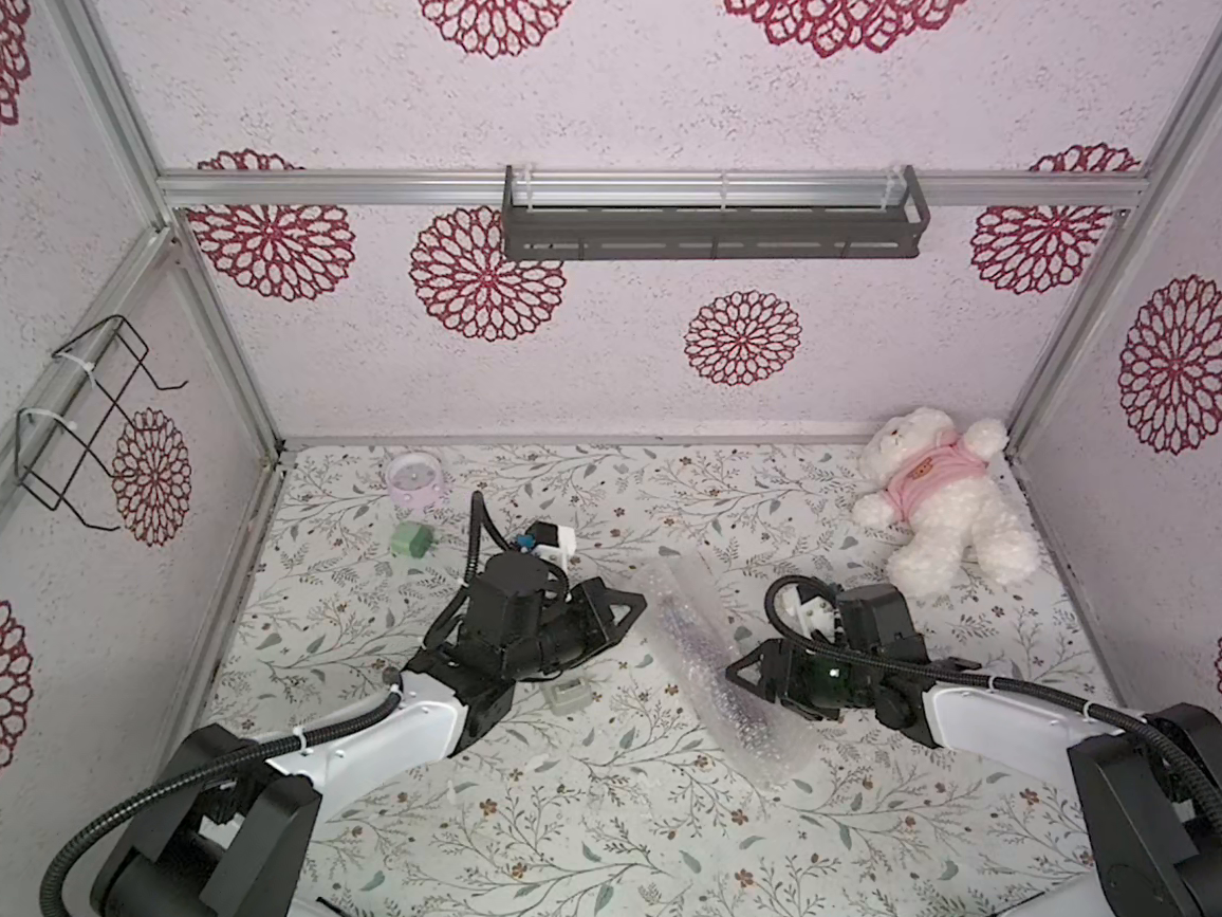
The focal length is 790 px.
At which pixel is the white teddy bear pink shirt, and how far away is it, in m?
(932, 481), 1.070 m
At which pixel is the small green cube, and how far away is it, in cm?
(406, 539), 109.4 cm
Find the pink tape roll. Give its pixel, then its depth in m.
(419, 485), 1.151 m
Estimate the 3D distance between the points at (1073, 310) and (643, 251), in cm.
62.8
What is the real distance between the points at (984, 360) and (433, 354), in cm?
81.3
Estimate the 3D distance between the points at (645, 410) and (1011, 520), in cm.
54.4
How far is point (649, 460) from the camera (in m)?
1.223
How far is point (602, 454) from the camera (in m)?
1.226
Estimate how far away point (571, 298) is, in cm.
109.1
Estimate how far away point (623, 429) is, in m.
1.269
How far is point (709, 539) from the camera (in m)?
1.119
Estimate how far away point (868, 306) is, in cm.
110.5
